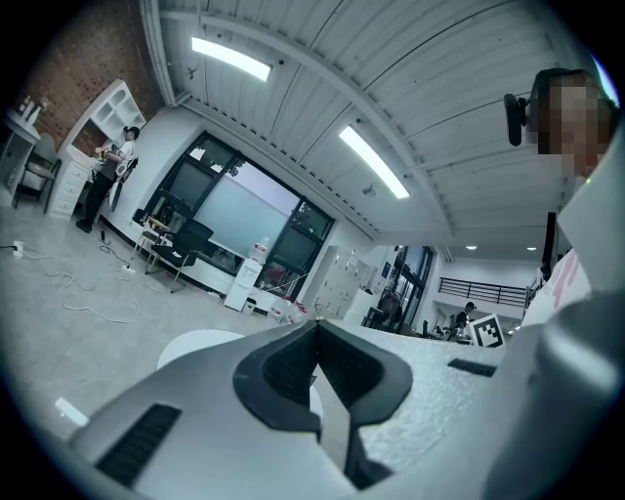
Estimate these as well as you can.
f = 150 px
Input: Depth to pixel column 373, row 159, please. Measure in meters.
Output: approximately 1.531 meters
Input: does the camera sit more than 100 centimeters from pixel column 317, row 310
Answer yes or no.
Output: yes
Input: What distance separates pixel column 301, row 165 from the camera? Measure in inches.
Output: approximately 111.2 inches
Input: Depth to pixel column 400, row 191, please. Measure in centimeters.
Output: approximately 177.3 centimeters
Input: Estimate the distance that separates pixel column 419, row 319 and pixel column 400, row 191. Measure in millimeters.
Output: approximately 6009 millimeters
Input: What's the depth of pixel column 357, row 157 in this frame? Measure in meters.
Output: approximately 2.035 meters
